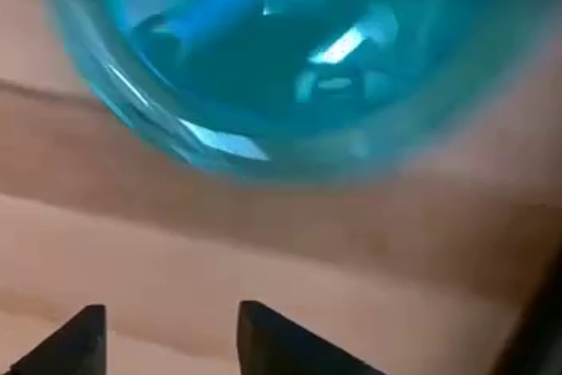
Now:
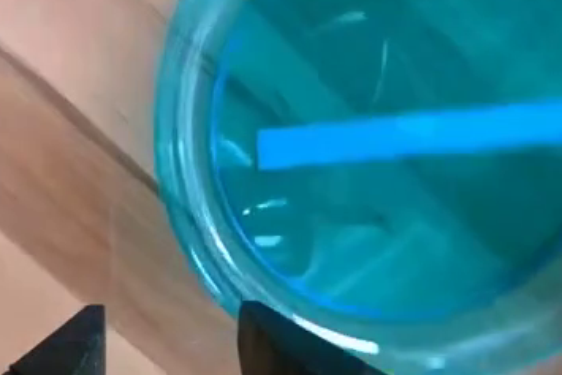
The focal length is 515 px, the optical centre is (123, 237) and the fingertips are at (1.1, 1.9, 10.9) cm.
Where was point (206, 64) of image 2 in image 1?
out of view
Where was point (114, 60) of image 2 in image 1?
[27, 34]
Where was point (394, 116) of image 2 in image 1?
out of view
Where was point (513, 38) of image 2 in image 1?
out of view
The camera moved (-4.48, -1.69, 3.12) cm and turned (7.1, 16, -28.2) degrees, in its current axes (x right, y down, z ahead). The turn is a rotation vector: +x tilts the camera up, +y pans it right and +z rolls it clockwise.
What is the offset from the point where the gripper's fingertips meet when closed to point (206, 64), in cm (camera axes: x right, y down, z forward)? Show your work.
Match in image 1: out of view, so can't triangulate
Depth by eye ≈ 14.9 cm
Right of the camera = (x - centre x) * depth / focal length = (206 - 123) * 14.9 / 515 = 2.4 cm
Down from the camera = (y - centre y) * depth / focal length = (64 - 237) * 14.9 / 515 = -5.0 cm
From the fingertips = (right, down, depth) - fingertips = (2.4, -5.0, 14.9) - (1.1, 1.9, 10.9) = (1.3, -6.9, 4.0) cm
Is that point where the fingertips would close? no
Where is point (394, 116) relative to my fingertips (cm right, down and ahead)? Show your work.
Match in image 1: out of view, so can't triangulate
Depth by eye ≈ 15.0 cm
Right of the camera = (x - centre x) * depth / focal length = (394 - 123) * 15.0 / 515 = 7.9 cm
Down from the camera = (y - centre y) * depth / focal length = (116 - 237) * 15.0 / 515 = -3.5 cm
From the fingertips = (right, down, depth) - fingertips = (7.9, -3.5, 15.0) - (1.1, 1.9, 10.9) = (6.8, -5.4, 4.1) cm
Is that point where the fingertips would close? no
